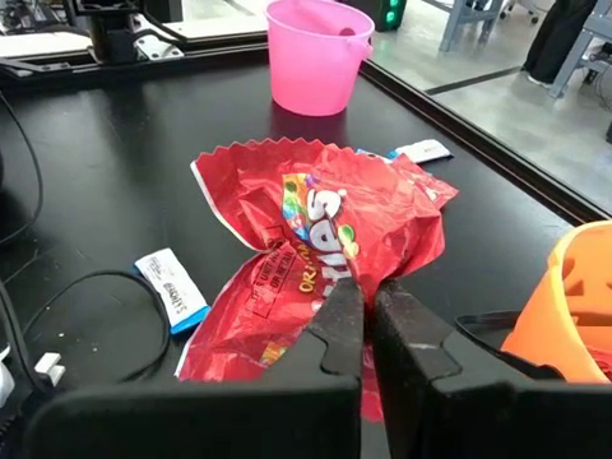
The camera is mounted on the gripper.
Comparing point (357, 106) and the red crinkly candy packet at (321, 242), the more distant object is point (357, 106).
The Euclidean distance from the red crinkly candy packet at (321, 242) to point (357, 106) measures 55cm.
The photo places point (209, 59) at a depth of 65cm.
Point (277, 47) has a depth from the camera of 53cm.
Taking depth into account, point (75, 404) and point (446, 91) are 302cm apart.
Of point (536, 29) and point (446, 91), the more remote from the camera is point (536, 29).
